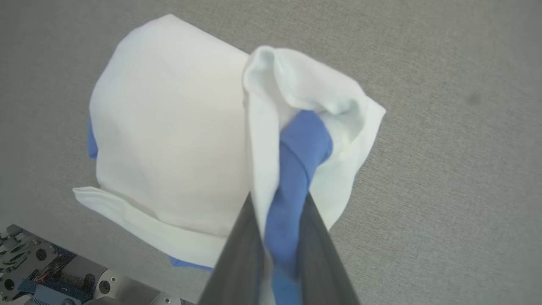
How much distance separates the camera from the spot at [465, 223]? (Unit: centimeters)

19.4

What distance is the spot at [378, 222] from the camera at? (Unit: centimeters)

19.0

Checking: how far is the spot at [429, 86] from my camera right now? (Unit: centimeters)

19.4

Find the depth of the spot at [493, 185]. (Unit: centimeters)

19.6

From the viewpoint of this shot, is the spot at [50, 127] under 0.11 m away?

nope

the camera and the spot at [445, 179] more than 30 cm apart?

nope

